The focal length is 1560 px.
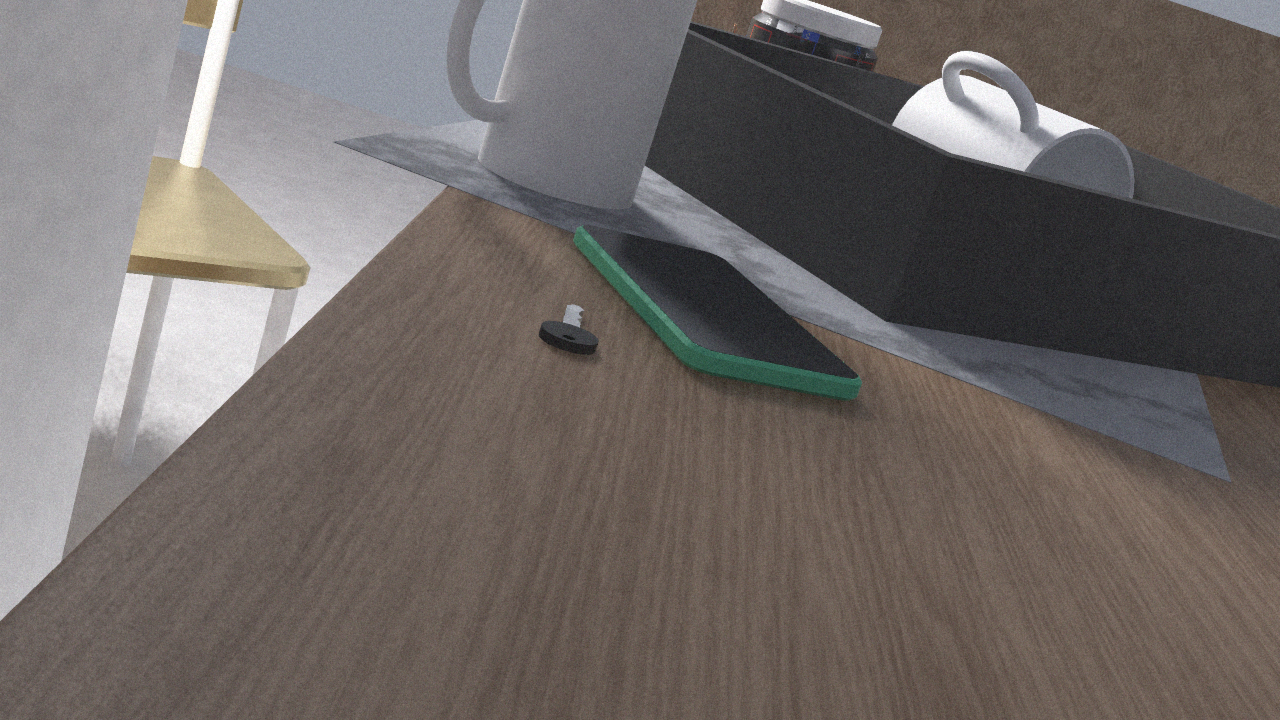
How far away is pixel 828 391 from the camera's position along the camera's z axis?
529 millimetres

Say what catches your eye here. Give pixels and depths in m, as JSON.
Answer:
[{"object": "key", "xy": [569, 333], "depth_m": 0.497}]

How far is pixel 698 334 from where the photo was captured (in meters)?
0.524

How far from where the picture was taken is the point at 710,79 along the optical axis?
0.808 meters

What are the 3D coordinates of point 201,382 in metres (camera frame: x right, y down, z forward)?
(-0.746, 0.038, 2.660)

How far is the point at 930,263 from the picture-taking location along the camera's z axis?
2.200ft

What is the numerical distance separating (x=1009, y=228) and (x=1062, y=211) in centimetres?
2.9

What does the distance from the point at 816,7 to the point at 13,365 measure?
1.971 feet

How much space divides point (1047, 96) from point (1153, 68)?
0.090m

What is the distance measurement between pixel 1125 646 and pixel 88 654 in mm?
261

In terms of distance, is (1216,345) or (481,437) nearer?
(481,437)

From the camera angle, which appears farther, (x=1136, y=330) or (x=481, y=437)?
(x=1136, y=330)

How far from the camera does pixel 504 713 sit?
27.7 centimetres

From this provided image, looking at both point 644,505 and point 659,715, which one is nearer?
point 659,715

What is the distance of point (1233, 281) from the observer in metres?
0.767

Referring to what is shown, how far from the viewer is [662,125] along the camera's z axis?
2.764 ft

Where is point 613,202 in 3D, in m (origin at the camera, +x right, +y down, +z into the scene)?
(-0.012, -0.072, 0.715)

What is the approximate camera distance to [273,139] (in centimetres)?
452.4
